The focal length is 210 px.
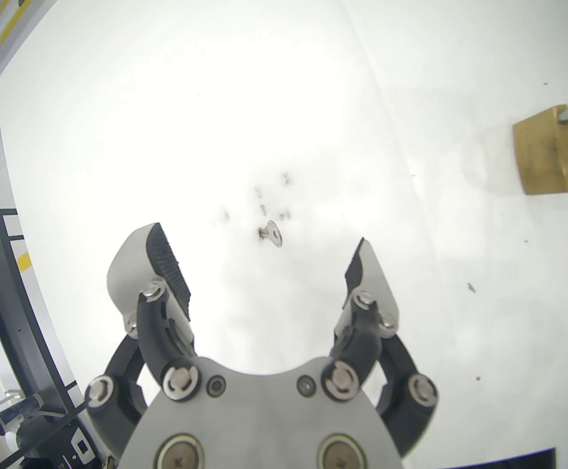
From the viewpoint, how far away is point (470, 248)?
0.13 meters

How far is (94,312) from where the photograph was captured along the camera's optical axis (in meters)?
0.24

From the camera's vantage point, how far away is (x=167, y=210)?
0.20 m

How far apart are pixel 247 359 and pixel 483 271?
0.19 meters

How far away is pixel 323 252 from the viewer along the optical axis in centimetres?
15.9

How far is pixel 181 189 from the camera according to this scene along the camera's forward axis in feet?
0.62

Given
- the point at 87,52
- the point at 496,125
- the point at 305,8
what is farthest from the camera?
the point at 87,52

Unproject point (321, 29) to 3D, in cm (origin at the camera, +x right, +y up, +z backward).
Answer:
(3.7, 14.6, -14.0)

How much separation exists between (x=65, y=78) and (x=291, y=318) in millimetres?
356

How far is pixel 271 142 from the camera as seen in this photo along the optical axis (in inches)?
6.30

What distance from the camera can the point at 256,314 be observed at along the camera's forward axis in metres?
0.18

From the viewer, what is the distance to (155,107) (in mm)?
186

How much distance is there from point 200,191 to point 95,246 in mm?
151

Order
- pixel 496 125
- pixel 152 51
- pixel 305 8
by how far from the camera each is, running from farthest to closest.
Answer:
1. pixel 152 51
2. pixel 305 8
3. pixel 496 125

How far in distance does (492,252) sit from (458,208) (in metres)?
0.04

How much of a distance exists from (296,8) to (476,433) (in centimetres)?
35.7

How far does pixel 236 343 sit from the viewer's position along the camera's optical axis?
0.19 metres

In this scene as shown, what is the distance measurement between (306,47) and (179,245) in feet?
0.61

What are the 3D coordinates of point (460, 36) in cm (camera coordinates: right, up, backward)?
(12.3, 12.8, -11.8)

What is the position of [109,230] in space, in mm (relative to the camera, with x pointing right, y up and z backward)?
(-169, 7, -219)

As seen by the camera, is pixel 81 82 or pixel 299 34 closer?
pixel 299 34

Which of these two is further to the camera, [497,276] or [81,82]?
[81,82]

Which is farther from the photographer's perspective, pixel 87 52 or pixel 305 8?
pixel 87 52
